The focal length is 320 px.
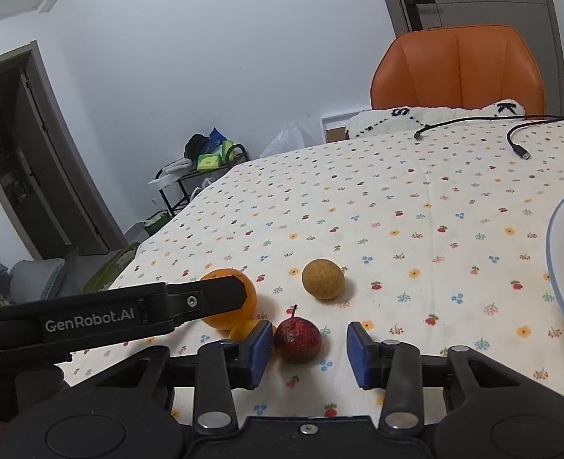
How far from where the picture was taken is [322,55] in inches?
58.26

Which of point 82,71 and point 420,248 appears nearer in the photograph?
point 420,248

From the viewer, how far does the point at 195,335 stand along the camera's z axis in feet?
0.690

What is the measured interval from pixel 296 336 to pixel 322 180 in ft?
0.781

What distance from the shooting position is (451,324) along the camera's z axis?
146 millimetres

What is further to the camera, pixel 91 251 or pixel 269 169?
pixel 91 251

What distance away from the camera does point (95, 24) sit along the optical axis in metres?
1.697

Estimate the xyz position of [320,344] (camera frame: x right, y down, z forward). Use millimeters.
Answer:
(20, 61, 164)

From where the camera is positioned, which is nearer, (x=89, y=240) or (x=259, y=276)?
(x=259, y=276)

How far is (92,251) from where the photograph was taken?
109.83 inches

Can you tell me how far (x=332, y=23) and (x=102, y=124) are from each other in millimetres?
1887

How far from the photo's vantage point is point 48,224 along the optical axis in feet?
9.237

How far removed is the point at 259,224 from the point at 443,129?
297 millimetres

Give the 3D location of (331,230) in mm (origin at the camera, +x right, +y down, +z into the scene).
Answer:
(41, 1, 267)

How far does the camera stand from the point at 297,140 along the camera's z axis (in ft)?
5.093

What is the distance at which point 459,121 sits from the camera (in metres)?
0.409

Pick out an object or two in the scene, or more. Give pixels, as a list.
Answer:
- stem (293, 311)

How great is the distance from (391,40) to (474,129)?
1.268 metres
